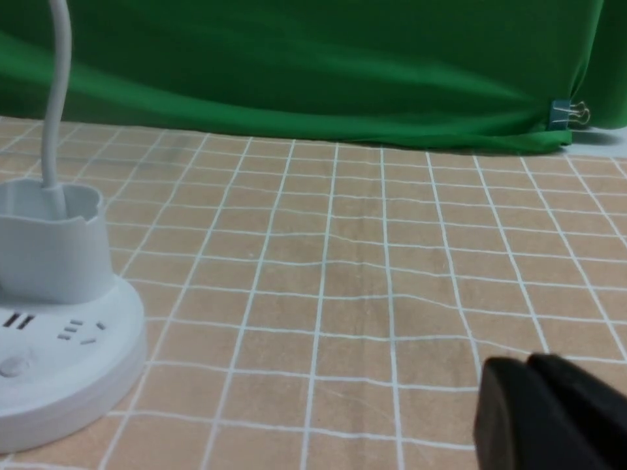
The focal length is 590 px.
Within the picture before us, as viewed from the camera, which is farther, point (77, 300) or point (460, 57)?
point (460, 57)

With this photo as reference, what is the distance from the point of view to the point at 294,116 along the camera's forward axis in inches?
24.93

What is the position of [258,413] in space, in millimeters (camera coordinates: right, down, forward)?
(-29, 95, 312)

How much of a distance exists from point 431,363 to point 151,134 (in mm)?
402

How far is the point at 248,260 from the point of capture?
17.05 inches

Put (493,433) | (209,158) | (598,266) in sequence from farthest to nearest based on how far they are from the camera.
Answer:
1. (209,158)
2. (598,266)
3. (493,433)

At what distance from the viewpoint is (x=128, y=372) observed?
31.3 cm

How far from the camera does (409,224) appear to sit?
487mm

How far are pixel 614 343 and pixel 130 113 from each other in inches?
19.75

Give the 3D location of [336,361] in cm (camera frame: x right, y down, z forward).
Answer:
(1.4, 7.5, 34.8)

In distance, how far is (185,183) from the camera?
53.0cm

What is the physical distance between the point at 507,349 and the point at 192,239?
0.239 metres

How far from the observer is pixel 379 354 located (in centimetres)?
35.4

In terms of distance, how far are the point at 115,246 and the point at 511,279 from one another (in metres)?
0.291

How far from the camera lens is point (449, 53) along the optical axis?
1.947 ft

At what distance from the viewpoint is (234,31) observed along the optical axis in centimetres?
59.2

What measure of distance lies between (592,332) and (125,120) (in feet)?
1.611

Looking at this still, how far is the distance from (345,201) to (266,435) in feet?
0.850

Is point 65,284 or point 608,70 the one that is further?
point 608,70

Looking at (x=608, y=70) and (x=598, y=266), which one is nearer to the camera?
(x=598, y=266)

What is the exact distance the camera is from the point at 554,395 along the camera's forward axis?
0.094 m

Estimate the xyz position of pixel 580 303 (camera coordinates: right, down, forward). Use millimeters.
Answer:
(183, 47, 408)

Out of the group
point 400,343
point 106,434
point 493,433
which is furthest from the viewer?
point 400,343
